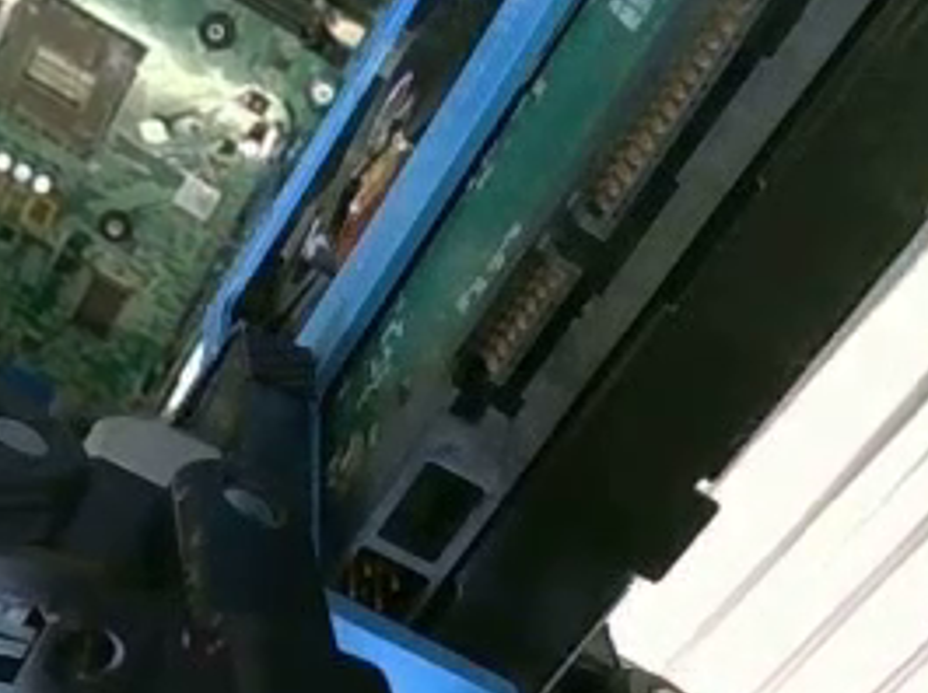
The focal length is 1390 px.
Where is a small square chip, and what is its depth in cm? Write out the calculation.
Pixel: (64, 68)
Edge pixels: (5, 38), (119, 106)
Size in pixels = sqrt((119 - 5)^2 + (106 - 38)^2) = 133 px
True size: about 4.2 cm
Distance from the camera = focal length * true size / size in pixels = 1390 * 4.2 / 133 = 43.9 cm
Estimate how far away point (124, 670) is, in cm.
11.2
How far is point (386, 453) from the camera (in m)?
0.130
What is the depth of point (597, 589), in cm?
12.6
